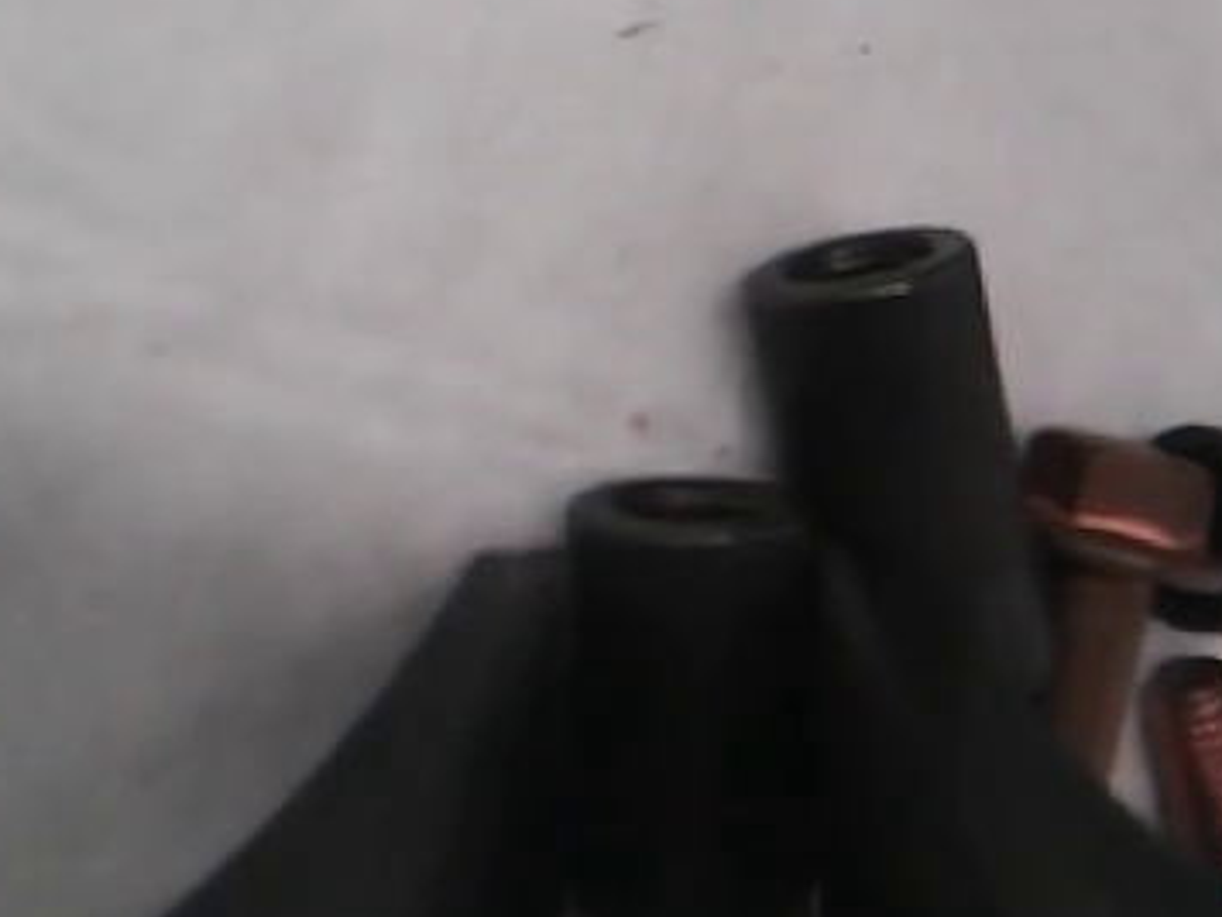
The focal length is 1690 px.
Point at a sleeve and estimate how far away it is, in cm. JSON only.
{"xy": [681, 771], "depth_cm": 10.5}
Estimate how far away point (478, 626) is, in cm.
10.2
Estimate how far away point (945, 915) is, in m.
0.075
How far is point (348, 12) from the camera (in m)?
0.113
